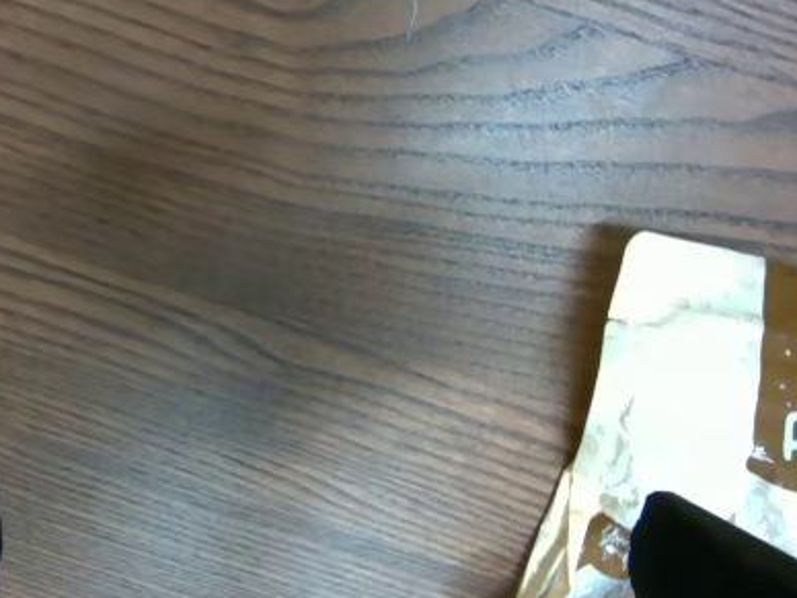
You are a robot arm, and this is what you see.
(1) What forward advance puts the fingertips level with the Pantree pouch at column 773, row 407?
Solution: 8.7 centimetres forward.
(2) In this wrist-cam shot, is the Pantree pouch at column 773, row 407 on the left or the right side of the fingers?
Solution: It's right for the Pantree pouch at column 773, row 407.
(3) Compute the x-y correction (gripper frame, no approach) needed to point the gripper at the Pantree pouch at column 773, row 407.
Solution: It's 13.6 centimetres right and 4.5 centimetres down in the gripper's frame.
